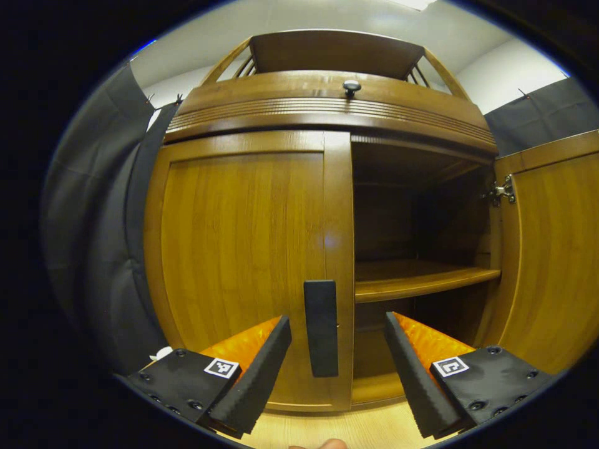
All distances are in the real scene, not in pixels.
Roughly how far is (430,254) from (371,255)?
0.548 feet

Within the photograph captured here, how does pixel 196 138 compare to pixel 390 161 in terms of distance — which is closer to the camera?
pixel 196 138

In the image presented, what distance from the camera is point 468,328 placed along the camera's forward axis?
0.247 metres

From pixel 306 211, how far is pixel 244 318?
0.157 m

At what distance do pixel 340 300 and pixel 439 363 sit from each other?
14.8 centimetres

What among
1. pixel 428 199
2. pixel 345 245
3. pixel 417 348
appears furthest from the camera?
pixel 428 199

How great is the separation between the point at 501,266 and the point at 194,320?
1.539 ft

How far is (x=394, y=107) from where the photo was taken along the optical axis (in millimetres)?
212

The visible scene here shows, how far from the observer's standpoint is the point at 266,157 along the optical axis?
214 millimetres

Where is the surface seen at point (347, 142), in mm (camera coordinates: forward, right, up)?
(211, 52, 110)

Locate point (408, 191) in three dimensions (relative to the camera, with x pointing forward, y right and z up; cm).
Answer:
(52.6, 32.2, 11.7)

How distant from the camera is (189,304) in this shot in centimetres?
20.8

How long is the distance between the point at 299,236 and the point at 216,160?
144mm

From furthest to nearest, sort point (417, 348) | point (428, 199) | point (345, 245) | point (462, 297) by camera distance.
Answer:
point (428, 199)
point (462, 297)
point (345, 245)
point (417, 348)

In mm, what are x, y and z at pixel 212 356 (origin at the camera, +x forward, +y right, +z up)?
(79, -53, -80)

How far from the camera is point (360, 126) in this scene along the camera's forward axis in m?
0.211

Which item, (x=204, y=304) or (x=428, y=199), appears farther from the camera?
(x=428, y=199)

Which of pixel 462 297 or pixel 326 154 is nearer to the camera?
pixel 326 154

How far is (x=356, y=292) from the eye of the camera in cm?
21.8

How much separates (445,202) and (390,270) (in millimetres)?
232

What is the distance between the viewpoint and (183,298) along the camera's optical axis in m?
0.209

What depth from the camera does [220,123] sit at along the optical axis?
8.68 inches

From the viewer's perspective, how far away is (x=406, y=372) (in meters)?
0.063
